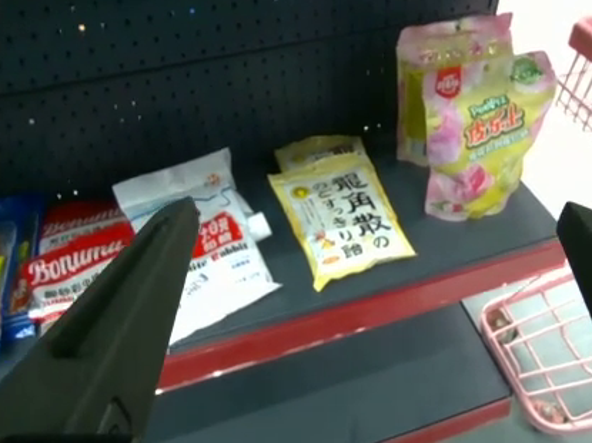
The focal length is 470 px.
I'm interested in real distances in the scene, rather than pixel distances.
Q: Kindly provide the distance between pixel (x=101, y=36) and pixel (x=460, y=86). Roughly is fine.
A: approx. 40 centimeters
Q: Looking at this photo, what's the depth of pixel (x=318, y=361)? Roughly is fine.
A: approx. 90 centimeters
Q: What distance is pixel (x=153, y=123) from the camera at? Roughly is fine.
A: approx. 64 centimeters
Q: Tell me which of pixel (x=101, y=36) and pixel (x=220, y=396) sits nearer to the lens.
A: pixel (x=101, y=36)
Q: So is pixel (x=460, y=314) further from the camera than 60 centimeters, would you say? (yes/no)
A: yes
